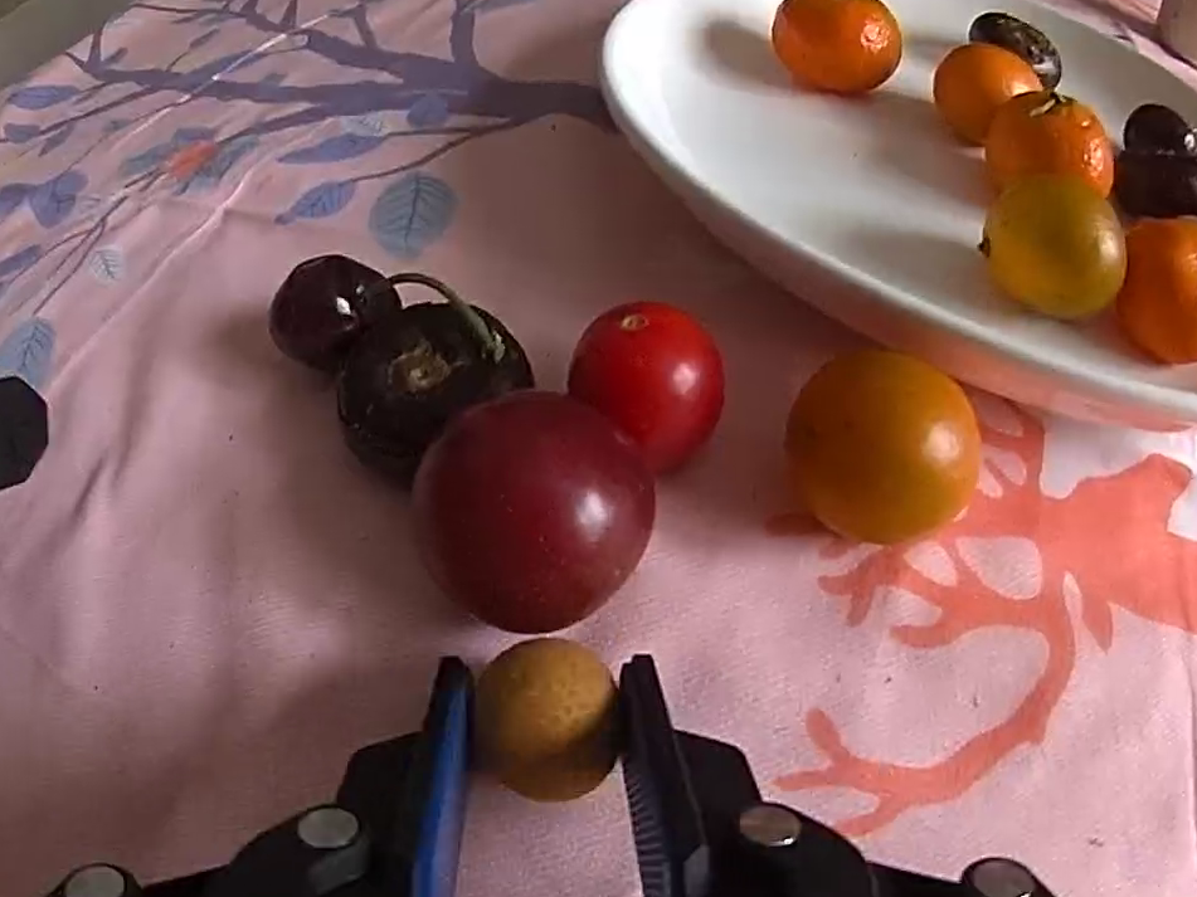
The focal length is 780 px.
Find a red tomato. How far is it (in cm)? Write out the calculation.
Location: (647, 381)
Edges: (593, 320), (713, 431)
Apparent size = √((713 - 593)² + (431 - 320)²) = 163 px
Real size ≈ 3.0 cm
Depth = focal length · real size / apparent size = 780 · 3.0 / 163 = 14.4 cm
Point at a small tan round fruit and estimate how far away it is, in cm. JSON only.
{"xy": [545, 718], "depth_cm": 10.7}
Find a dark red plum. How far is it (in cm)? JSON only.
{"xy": [535, 511], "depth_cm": 11.6}
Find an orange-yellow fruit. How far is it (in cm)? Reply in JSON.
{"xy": [882, 445], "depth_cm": 12.5}
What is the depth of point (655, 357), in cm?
13.6
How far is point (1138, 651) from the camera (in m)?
0.120
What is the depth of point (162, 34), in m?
0.376
